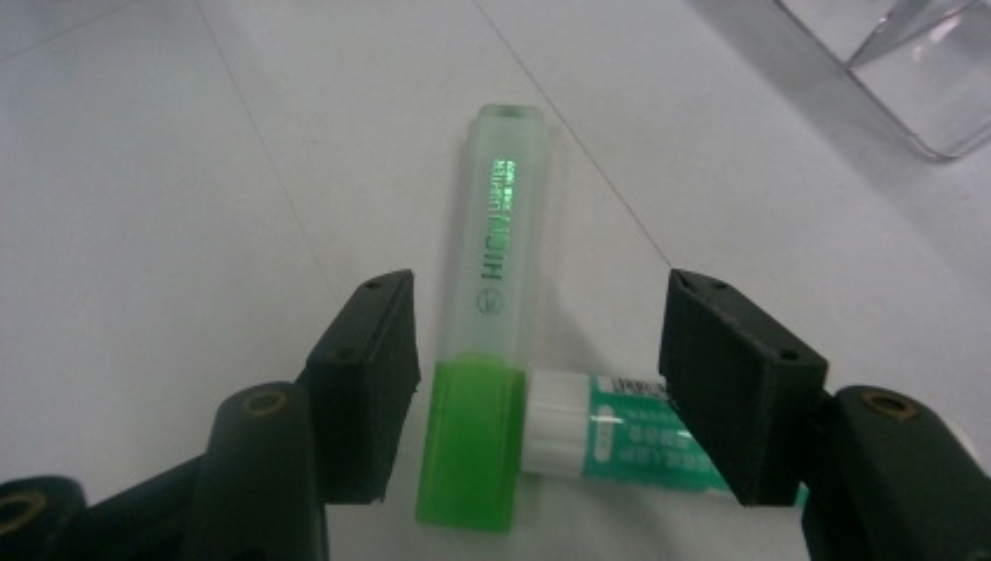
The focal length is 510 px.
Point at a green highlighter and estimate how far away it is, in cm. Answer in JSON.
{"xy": [468, 471], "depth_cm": 12.2}
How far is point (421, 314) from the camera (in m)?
0.151
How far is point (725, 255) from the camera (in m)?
0.150
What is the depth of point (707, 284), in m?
0.092
